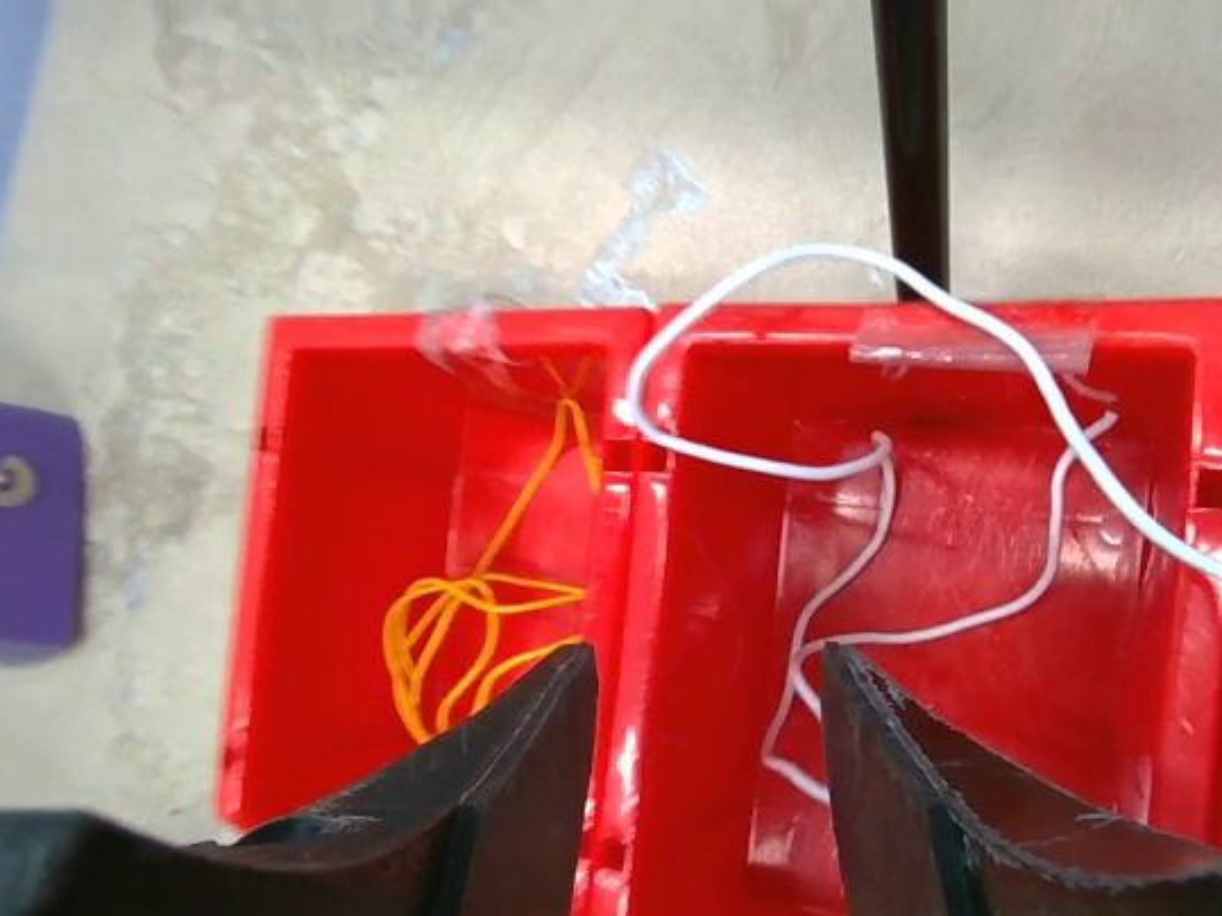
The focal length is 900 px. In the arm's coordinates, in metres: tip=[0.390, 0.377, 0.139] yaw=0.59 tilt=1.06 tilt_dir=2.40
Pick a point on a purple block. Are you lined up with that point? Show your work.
Purple block: at (26, 452)
Where the gripper would land if lowered vertically: (870, 669)
Offset right in the image ~ -0.348 m
Offset up in the image ~ 0.092 m
Image right, in the arm's axes = (cos(yaw), sin(yaw)) = (cos(0.59), sin(0.59)) = (0.831, 0.556)
Image up, in the arm's axes = (-sin(yaw), cos(yaw)) = (-0.556, 0.831)
Move = offset right * image right + offset up * image up = -0.348 * (0.831, 0.556) + 0.092 * (-0.556, 0.831) = (-0.340, -0.117) m
New position = tip + move = (0.390, 0.377) + (-0.340, -0.117) = (0.050, 0.260) m
Distance to move = sqrt((-0.340)**2 + (-0.117)**2) = 0.360 m
Lined up (within 0.02 m)? 0.360 >= 0.02, so no
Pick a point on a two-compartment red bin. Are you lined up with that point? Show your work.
Two-compartment red bin: at (393, 463)
Where the gripper would land if lowered vertically: (870, 669)
Offset right in the image ~ -0.139 m
Offset up in the image ~ 0.064 m
Image right, in the arm's axes = (cos(yaw), sin(yaw)) = (cos(0.59), sin(0.59)) = (0.831, 0.556)
Image up, in the arm's axes = (-sin(yaw), cos(yaw)) = (-0.556, 0.831)
Move = offset right * image right + offset up * image up = -0.139 * (0.831, 0.556) + 0.064 * (-0.556, 0.831) = (-0.151, -0.024) m
New position = tip + move = (0.390, 0.377) + (-0.151, -0.024) = (0.239, 0.353) m
Distance to move = sqrt((-0.151)**2 + (-0.024)**2) = 0.153 m
Lined up (within 0.02 m)? 0.153 >= 0.02, so no
